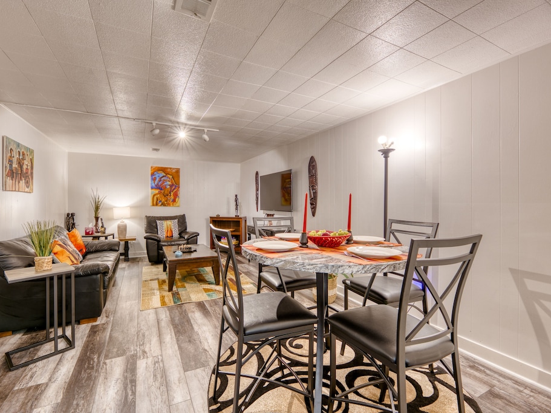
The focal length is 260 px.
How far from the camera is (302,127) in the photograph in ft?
12.2

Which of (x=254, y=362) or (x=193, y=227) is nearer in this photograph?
(x=254, y=362)

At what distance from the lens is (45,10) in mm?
1402

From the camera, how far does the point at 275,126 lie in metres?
3.65

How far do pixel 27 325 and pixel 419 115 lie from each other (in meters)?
4.19

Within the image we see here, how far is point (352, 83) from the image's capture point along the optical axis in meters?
2.35

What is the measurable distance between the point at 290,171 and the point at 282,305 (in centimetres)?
324

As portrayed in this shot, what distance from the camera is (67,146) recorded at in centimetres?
483

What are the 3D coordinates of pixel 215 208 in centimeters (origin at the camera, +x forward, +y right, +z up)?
(684, -162, -5)

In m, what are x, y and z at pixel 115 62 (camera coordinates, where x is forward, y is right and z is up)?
(1.96, -1.24, 1.11)

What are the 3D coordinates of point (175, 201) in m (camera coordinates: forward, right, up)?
(6.33, -2.48, 0.12)

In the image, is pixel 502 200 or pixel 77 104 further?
pixel 77 104

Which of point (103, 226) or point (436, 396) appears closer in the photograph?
point (436, 396)

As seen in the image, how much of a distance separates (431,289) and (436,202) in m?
1.61

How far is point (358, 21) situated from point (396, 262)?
1407 mm

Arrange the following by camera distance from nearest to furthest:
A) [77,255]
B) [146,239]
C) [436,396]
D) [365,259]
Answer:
[365,259]
[436,396]
[77,255]
[146,239]

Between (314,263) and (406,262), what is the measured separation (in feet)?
1.23

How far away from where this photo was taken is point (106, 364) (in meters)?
1.86

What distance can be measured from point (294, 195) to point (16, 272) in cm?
355

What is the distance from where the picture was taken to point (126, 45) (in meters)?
1.74

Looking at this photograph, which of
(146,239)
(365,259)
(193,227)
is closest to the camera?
(365,259)

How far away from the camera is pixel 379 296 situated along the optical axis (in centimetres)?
184

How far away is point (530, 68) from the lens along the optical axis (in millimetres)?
1877
